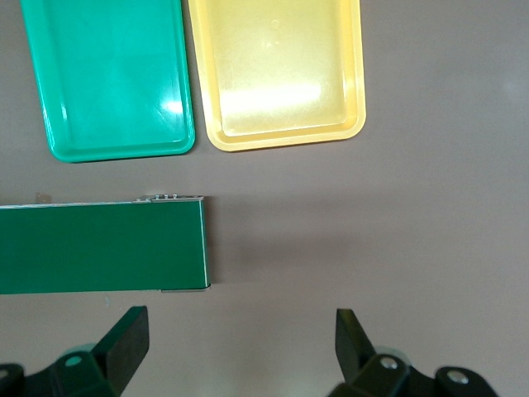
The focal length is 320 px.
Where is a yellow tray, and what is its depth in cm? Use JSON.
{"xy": [279, 61], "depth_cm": 53.5}
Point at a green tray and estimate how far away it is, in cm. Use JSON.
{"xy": [109, 57], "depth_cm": 53.8}
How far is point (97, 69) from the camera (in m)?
0.54
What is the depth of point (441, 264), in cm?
59.3
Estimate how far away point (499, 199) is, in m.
0.57
